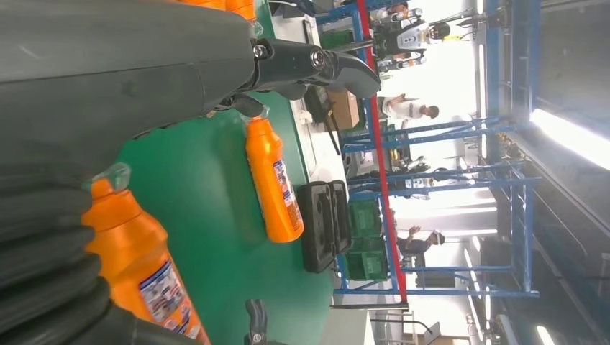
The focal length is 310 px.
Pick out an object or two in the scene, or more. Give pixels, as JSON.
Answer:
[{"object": "cap", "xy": [256, 115]}]

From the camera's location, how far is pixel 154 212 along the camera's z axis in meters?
0.393

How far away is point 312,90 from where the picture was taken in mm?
1001
